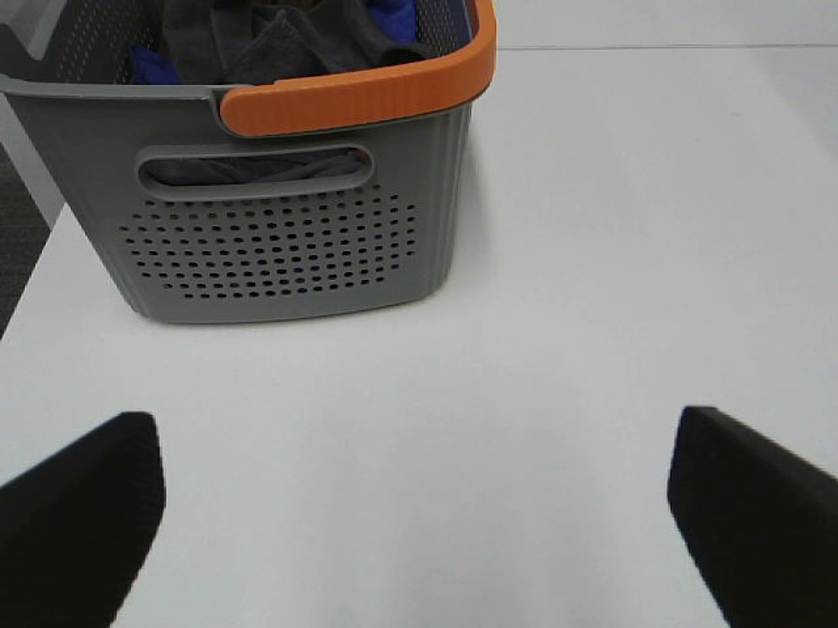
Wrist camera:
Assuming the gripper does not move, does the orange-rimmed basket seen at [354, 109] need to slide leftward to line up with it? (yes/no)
No
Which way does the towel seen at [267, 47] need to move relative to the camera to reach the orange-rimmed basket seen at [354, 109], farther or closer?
Closer
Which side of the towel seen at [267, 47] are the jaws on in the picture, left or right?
Right
